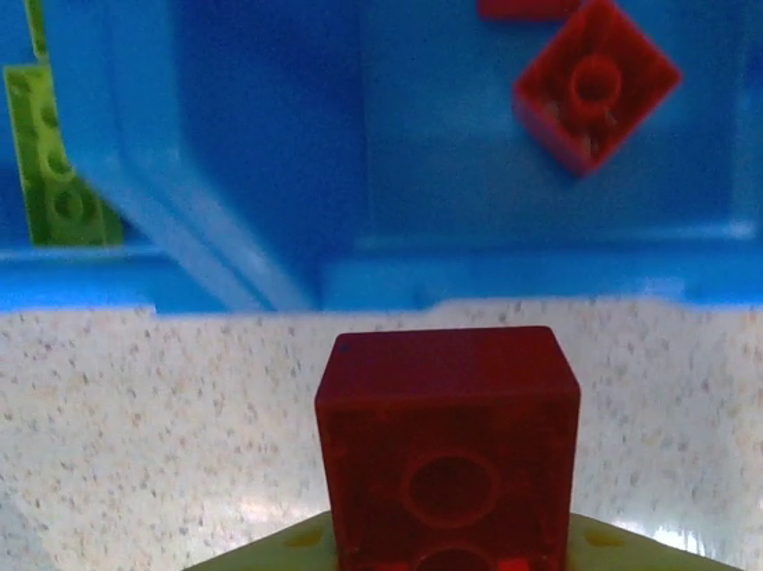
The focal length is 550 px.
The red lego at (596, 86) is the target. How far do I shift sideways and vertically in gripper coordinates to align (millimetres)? 38 millimetres to the right, 69 millimetres up.
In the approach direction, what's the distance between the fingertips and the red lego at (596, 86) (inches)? 4 inches.
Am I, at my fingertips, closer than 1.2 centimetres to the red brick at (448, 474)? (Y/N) N.
